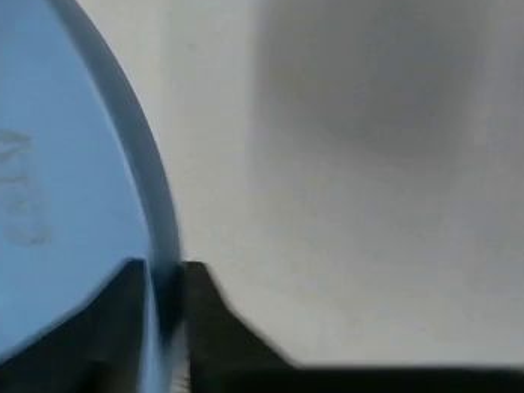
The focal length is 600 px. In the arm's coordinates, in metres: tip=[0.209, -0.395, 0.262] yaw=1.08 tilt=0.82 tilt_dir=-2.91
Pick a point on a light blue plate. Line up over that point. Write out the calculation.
Light blue plate: pixel (3, 156)
Spot straight below the gripper: (426, 131)
Gap right in the image ~ -0.080 m
Gap up in the image ~ 0.018 m (measured in the arm's xy plane; from this camera angle, the point appears below the landing spot)
Image right, in the arm's axes = (cos(yaw), sin(yaw)) = (cos(1.08), sin(1.08)) = (0.471, 0.882)
Image up, in the arm's axes = (-sin(yaw), cos(yaw)) = (-0.882, 0.471)
Move = gap right * image right + gap up * image up = -0.080 * (0.471, 0.882) + 0.018 * (-0.882, 0.471) = (-0.054, -0.062) m
New position = tip + move = (0.209, -0.395) + (-0.054, -0.062) = (0.155, -0.457) m
Length of the move = sqrt((-0.054)**2 + (-0.062)**2) = 0.082 m
Lined up before moving (within 0.02 m)? 0.082 >= 0.02, so no
